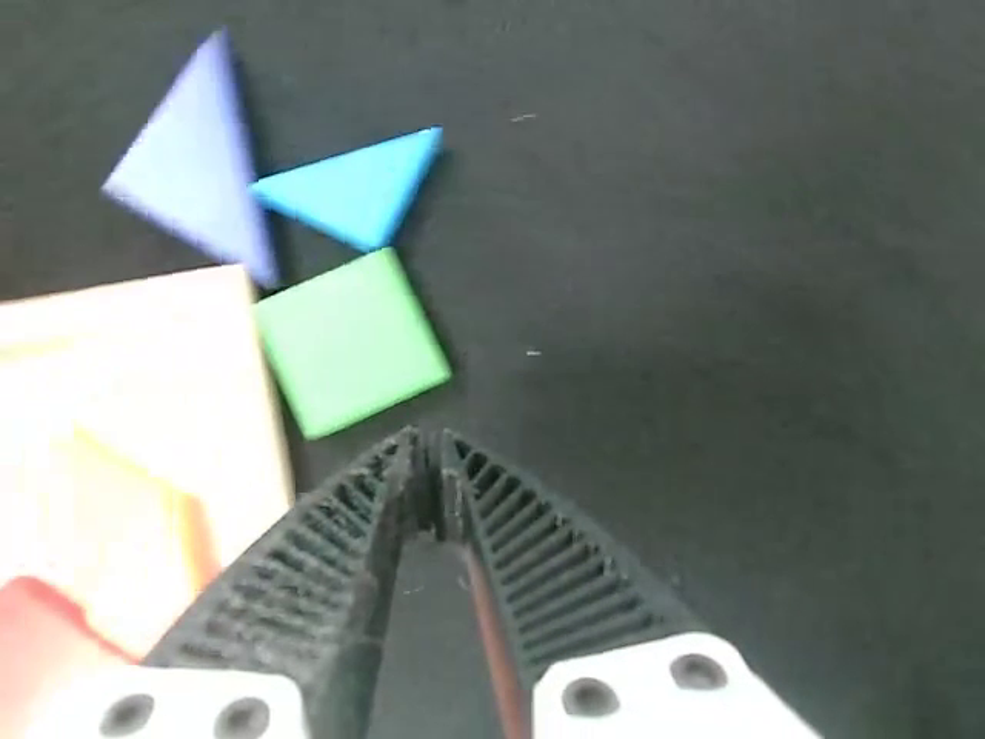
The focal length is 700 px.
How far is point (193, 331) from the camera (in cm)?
17.0
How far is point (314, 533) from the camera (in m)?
0.100
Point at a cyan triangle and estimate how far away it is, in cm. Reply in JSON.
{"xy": [356, 187], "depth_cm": 17.7}
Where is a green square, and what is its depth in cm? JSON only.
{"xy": [350, 344], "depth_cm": 17.0}
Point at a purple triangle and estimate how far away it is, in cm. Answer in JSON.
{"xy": [193, 153], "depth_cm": 17.8}
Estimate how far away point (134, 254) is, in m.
0.180
